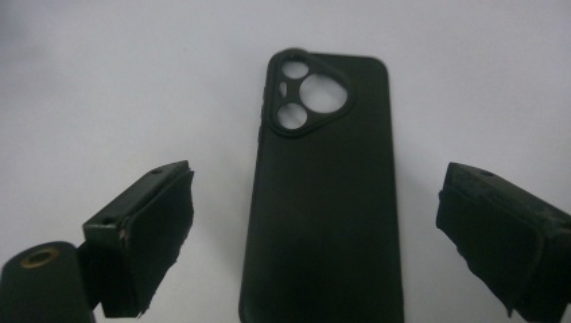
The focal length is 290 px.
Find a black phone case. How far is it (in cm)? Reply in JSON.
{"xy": [322, 277], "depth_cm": 14.0}
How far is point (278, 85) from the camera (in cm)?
17.9
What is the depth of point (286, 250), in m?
0.14
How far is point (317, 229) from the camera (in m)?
0.15
